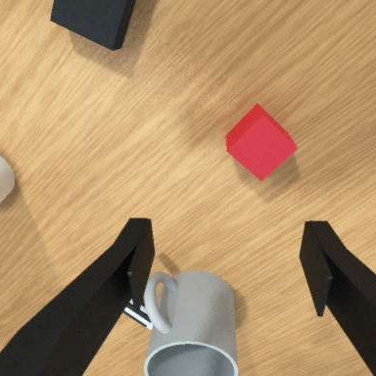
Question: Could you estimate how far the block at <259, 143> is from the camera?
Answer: 8.6 in

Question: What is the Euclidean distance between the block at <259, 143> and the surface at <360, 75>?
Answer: 3.7 in

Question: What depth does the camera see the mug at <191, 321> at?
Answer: 10.6 in

